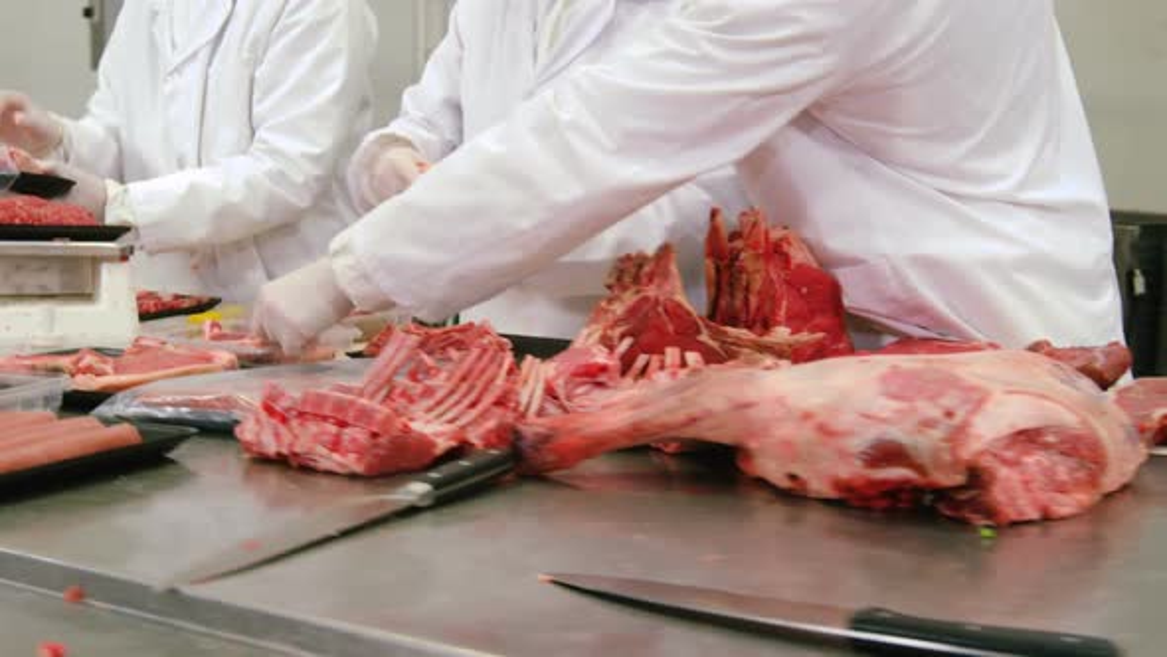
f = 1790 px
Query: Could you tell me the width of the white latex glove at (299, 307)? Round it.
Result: The white latex glove at (299, 307): about 0.1 m.
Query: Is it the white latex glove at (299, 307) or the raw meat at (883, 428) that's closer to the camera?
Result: That's the raw meat.
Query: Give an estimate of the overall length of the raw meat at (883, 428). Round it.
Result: Maybe 0.4 m.
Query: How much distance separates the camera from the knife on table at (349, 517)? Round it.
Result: Around 1.2 m.
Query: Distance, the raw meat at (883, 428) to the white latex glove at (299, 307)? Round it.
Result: 0.8 m or so.
